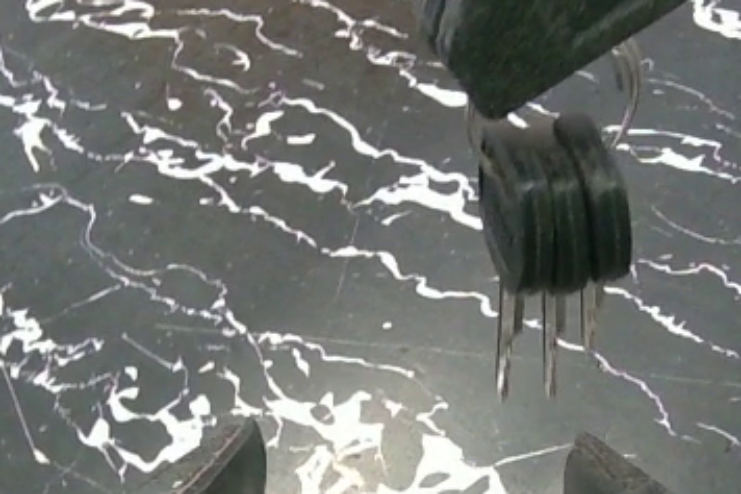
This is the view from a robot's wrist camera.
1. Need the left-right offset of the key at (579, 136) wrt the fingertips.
right by 2.4 cm
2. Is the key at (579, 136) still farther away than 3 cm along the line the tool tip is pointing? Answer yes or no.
no
